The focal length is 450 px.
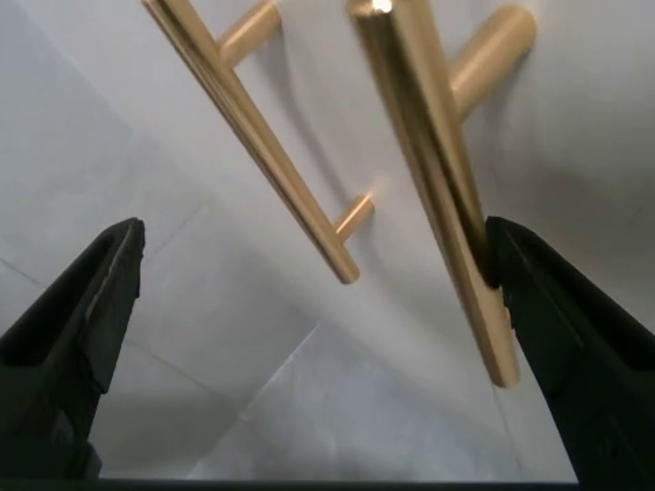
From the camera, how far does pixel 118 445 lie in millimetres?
878

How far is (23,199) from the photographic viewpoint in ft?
2.064

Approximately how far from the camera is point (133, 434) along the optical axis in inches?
34.96

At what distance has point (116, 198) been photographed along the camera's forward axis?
717 millimetres

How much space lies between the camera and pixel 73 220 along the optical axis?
2.245 feet

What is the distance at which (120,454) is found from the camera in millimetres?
894

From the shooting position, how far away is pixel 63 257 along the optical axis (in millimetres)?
694

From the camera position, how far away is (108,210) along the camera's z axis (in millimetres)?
717

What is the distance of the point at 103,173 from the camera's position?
2.261 ft

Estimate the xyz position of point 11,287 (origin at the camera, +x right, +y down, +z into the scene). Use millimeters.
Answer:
(-499, 66, 661)
